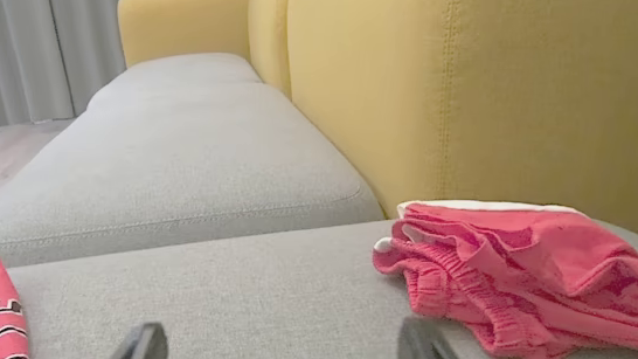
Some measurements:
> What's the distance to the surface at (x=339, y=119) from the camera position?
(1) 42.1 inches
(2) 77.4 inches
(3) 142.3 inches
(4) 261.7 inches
1
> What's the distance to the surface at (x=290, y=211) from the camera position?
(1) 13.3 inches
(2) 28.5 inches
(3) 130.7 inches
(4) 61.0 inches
2
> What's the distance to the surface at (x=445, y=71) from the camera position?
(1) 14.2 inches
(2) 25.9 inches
2
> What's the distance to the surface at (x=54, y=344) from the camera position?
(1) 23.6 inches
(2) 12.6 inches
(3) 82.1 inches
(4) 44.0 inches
2
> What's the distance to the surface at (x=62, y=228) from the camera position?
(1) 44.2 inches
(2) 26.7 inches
2
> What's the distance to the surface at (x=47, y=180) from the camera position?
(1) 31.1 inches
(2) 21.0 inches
1
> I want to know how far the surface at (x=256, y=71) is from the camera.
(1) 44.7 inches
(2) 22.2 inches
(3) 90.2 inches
3
